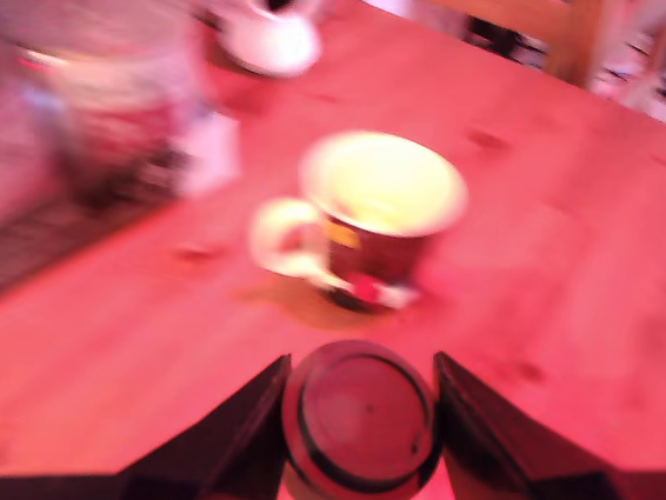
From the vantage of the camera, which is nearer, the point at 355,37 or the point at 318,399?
the point at 318,399

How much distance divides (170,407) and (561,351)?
0.738 feet

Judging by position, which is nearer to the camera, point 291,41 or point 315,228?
point 315,228

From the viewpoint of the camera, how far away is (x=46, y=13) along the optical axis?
0.958ft

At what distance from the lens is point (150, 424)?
0.26 meters

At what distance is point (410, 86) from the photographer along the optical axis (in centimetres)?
51.2

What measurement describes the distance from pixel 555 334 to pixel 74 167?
307 millimetres

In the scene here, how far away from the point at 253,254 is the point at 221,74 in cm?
22.5

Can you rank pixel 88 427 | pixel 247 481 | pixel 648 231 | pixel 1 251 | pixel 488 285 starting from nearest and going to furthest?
pixel 247 481 < pixel 88 427 < pixel 1 251 < pixel 488 285 < pixel 648 231

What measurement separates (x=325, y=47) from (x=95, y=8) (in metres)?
0.29

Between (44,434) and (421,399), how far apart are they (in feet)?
0.73

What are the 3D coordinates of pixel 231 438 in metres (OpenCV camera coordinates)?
(-0.017, 0.031, 0.088)

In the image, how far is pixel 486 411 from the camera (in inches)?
3.72

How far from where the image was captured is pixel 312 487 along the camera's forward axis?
0.322 feet

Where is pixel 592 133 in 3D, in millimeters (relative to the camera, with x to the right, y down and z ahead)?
(236, -106, 483)

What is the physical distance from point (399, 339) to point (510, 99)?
31.1 centimetres

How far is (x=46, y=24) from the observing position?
0.28 meters

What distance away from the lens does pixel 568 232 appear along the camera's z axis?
15.35 inches

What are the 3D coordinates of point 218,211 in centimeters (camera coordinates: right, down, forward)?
(-8.0, -2.7, 37.1)

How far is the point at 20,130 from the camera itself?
26.5 cm

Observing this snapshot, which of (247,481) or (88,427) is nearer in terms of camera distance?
(247,481)

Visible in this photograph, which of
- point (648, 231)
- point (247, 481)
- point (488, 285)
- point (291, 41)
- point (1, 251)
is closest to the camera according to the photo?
point (247, 481)

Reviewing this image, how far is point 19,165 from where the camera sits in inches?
10.66
